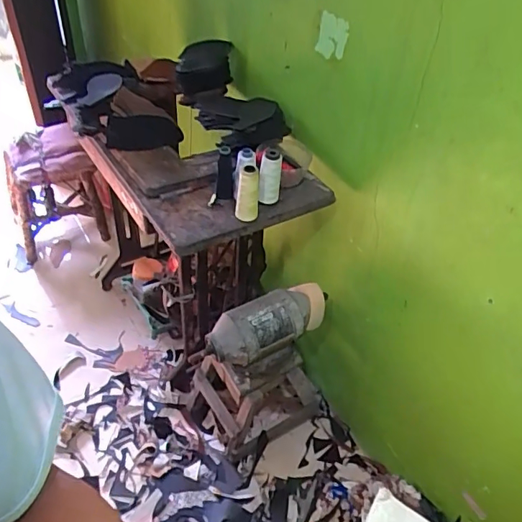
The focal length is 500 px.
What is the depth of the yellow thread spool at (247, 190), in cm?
98.4
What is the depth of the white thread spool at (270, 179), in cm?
102.0
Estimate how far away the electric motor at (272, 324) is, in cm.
115.3
